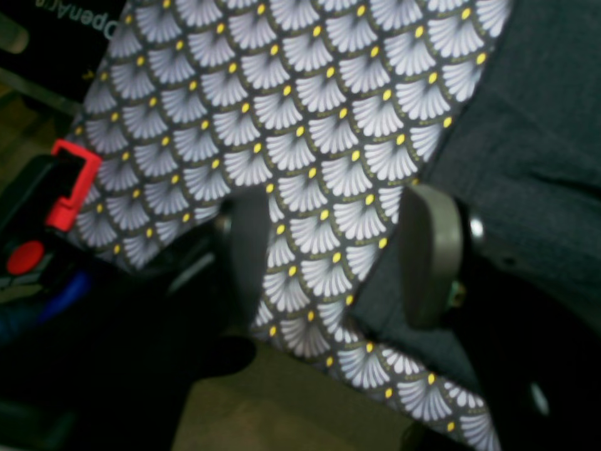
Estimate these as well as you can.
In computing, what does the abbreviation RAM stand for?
Random-access memory
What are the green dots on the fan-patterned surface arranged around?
The dots are yellow, not green; they're arranged around the pale fan shapes
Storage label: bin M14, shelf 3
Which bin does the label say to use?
M14
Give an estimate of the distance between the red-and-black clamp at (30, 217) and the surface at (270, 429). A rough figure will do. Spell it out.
ninety-nine centimetres
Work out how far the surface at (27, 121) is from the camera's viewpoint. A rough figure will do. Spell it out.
one hundred twenty-five centimetres
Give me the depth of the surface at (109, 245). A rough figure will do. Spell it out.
twenty-four centimetres
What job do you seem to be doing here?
Handling or folding dark fabric
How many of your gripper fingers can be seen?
Two
